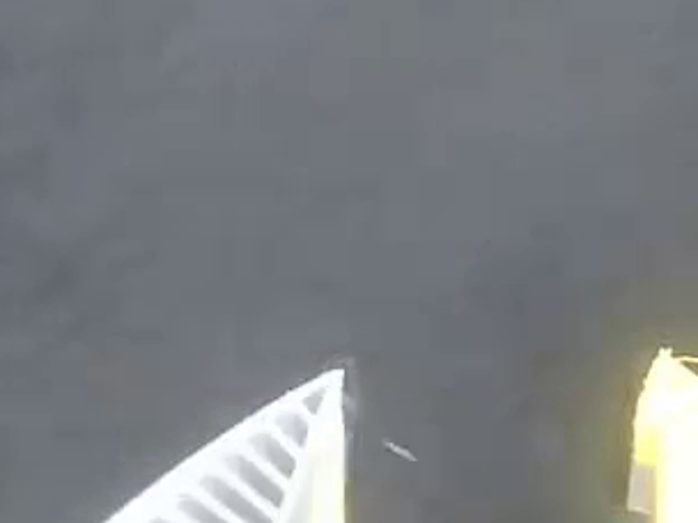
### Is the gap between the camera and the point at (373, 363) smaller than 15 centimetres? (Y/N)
N

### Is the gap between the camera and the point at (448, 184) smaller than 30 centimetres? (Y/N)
Y

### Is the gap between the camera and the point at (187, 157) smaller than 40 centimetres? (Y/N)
Y

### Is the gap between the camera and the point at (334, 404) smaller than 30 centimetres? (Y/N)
Y

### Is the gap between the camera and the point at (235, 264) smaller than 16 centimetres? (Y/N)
N

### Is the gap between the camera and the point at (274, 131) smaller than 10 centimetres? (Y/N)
N

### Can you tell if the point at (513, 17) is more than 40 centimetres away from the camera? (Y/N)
N

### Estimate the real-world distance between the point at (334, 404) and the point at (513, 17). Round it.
about 12 centimetres

